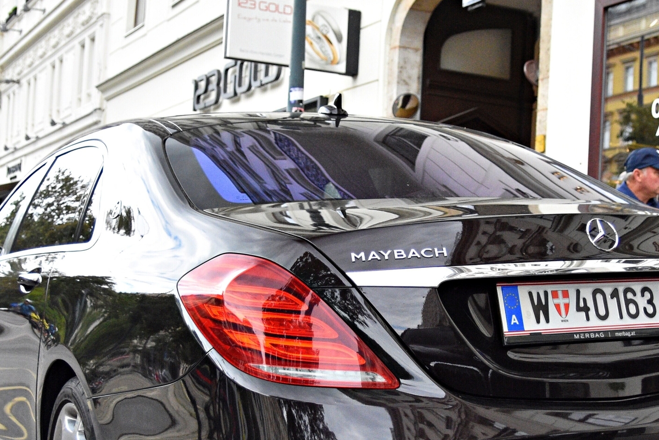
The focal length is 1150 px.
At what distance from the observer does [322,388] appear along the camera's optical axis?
8.05 feet

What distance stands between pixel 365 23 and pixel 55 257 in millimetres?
10859

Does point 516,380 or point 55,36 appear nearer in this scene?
point 516,380

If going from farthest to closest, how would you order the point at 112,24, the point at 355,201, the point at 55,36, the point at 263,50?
1. the point at 55,36
2. the point at 112,24
3. the point at 263,50
4. the point at 355,201

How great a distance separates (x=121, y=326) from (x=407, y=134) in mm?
1330

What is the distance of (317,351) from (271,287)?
0.19 m

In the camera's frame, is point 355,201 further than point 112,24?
No

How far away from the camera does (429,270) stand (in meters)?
2.59

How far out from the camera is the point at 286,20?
12.1 m

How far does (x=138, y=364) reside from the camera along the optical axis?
2850 millimetres

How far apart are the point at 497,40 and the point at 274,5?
3725 mm

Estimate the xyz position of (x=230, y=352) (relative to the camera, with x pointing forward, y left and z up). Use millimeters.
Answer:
(2560, 220, -295)

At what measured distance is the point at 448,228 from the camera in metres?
2.70

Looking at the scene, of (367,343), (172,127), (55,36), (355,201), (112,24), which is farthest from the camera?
(55,36)

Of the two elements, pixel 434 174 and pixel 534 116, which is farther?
pixel 534 116

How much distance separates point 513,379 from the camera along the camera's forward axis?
2.56 metres

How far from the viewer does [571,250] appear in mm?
2708

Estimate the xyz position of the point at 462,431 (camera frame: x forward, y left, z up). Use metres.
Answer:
(2.46, -0.29, -0.46)

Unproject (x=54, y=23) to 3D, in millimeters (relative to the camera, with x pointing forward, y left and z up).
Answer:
(28464, 6679, 4760)

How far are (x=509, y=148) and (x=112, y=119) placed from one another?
20808 millimetres

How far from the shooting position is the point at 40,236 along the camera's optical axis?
4233 mm

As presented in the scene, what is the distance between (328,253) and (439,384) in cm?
39

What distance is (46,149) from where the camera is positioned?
27.5 meters
